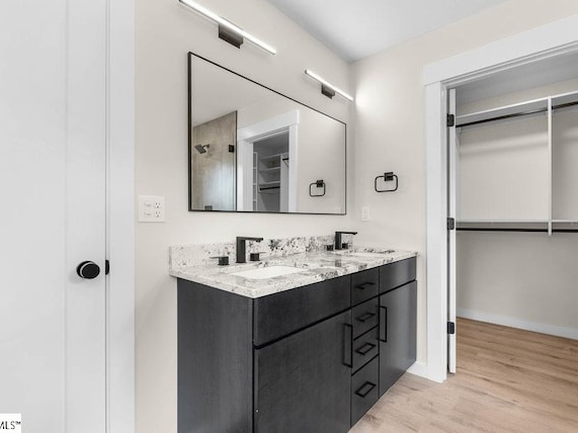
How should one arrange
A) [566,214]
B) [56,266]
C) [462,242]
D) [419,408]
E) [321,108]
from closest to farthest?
[56,266] < [419,408] < [321,108] < [566,214] < [462,242]

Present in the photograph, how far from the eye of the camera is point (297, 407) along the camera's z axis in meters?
1.24

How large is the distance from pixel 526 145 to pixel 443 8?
1.86 metres

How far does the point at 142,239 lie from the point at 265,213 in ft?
2.59

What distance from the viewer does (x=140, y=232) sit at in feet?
4.41

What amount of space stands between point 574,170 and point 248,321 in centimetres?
343

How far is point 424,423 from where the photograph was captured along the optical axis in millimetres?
1709

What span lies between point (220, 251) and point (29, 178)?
852 millimetres

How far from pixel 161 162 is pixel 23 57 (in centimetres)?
58

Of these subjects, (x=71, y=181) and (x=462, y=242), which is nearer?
(x=71, y=181)

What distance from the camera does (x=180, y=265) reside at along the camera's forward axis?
1.47 meters

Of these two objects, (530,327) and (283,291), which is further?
(530,327)

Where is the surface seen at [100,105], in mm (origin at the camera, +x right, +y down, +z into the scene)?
(-768, -451, 1234)

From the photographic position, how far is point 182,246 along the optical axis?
148 cm

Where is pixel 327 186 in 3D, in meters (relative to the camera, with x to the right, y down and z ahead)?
(0.30, -0.24, 2.44)

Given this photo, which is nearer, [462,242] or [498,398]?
[498,398]

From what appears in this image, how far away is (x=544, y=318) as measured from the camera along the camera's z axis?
3.06m

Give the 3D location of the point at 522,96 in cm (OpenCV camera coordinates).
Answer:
(238, -122, 314)

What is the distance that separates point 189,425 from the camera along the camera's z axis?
1370 millimetres

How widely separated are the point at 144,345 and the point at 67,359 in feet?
0.93

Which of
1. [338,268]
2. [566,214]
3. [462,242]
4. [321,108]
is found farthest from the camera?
[462,242]

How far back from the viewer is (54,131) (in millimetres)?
1124

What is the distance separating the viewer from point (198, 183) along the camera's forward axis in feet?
5.11
